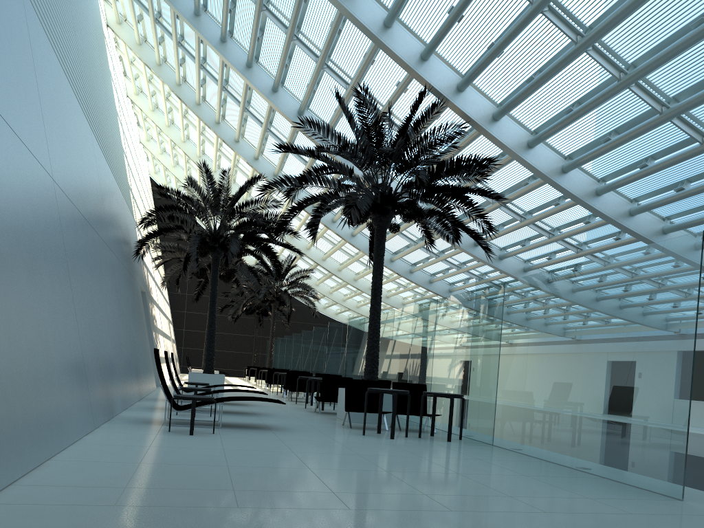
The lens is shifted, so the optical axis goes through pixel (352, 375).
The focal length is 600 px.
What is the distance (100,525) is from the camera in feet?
11.7

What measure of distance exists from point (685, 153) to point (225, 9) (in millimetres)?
11752

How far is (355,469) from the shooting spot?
630 cm

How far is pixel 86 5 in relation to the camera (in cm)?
1568

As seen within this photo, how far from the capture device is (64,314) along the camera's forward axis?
23.6ft

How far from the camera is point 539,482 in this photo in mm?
6344

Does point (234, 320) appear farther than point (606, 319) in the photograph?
Yes

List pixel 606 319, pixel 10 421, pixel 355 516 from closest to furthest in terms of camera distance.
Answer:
pixel 355 516
pixel 10 421
pixel 606 319

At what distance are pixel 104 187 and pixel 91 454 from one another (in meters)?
9.34

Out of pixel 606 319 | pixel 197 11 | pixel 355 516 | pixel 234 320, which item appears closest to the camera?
pixel 355 516

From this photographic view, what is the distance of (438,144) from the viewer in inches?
476

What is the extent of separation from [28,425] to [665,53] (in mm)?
9926

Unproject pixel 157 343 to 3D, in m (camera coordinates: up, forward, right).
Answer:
(1.20, 22.32, -7.26)

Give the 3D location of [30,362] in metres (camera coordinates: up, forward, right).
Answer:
(0.12, 5.43, -2.91)

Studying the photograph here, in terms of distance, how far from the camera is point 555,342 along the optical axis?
816 centimetres

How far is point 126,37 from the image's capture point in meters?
22.1

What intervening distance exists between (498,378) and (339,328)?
11470 millimetres

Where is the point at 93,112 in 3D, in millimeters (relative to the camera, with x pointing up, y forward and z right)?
(5849, 13324, -5754)

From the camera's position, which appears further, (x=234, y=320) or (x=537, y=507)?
(x=234, y=320)

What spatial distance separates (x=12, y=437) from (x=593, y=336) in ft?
20.7

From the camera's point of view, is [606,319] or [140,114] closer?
[606,319]

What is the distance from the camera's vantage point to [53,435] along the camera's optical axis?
229 inches

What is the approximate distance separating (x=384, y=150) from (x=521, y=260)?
33.0 feet
